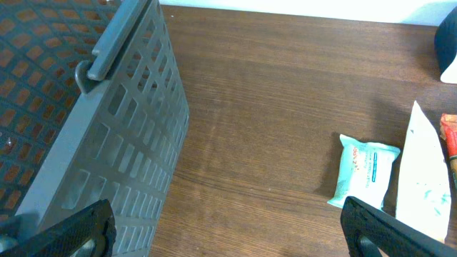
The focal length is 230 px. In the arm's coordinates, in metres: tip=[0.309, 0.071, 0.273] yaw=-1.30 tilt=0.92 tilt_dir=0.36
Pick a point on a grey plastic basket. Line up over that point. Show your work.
Grey plastic basket: pixel (108, 160)
Where the gripper would land: (250, 233)
Gap right in the picture ≈ -0.100 m
Gap up in the picture ≈ 0.045 m
Picture right, in the arm's axes = (cos(yaw), sin(yaw)) = (cos(-1.30), sin(-1.30)) = (0.267, -0.964)
Picture up, in the arm's axes = (-sin(yaw), cos(yaw)) = (0.964, 0.267)
Move = gap right × picture right + gap up × picture up = -0.100 × (0.267, -0.964) + 0.045 × (0.964, 0.267) = (0.017, 0.108) m
Target = tip + move = (0.309, 0.071) + (0.017, 0.108) = (0.326, 0.179) m
Length of the move = √(0.017² + 0.108²) = 0.109 m
Lined up before the move (within 0.02 m)? 0.109 ≥ 0.02, so no
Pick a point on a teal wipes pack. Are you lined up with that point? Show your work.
Teal wipes pack: pixel (368, 158)
Where the gripper would land: (250, 233)
Gap right in the picture ≈ 0.178 m
Gap up in the picture ≈ 0.100 m
Picture right, in the arm's axes = (cos(yaw), sin(yaw)) = (cos(-1.30), sin(-1.30)) = (0.267, -0.964)
Picture up, in the arm's axes = (-sin(yaw), cos(yaw)) = (0.964, 0.267)
Move = gap right × picture right + gap up × picture up = 0.178 × (0.267, -0.964) + 0.100 × (0.964, 0.267) = (0.144, -0.145) m
Target = tip + move = (0.309, 0.071) + (0.144, -0.145) = (0.453, -0.074) m
Length of the move = √(0.144² + (-0.145)²) = 0.204 m
Lined up (within 0.02 m)? 0.204 ≥ 0.02, so no
